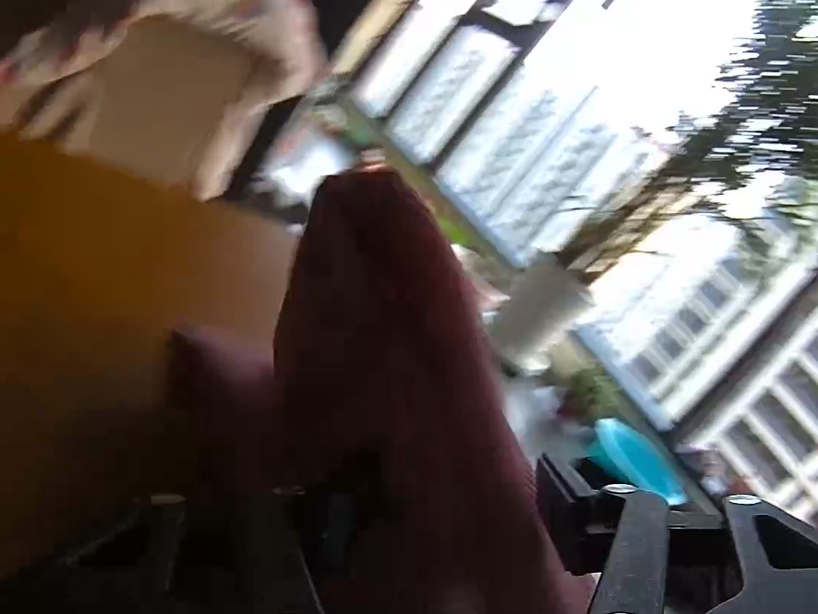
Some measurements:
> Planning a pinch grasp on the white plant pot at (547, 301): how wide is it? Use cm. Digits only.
23.2
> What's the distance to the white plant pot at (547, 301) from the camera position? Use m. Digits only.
1.935
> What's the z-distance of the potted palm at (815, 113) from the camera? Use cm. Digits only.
156.0
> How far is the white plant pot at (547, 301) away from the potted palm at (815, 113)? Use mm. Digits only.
1200
